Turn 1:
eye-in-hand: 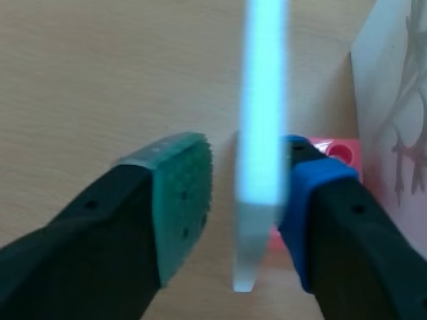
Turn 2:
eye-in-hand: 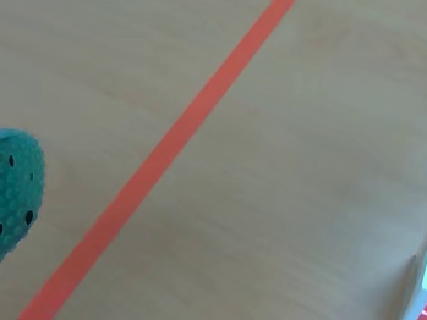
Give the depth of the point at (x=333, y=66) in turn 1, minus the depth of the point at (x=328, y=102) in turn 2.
-19.6 cm
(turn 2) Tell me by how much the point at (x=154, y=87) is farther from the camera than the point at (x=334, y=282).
11.7 cm
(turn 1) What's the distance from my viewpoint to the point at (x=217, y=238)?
15.6 cm
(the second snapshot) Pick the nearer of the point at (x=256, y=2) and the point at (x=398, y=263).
The point at (x=398, y=263)
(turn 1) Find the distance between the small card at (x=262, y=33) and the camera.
7.4 cm
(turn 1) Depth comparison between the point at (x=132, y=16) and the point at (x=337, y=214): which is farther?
The point at (x=132, y=16)
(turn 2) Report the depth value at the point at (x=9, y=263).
35.3 cm
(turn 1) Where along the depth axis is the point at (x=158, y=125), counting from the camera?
17.0 cm
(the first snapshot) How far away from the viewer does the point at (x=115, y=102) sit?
17.3 cm
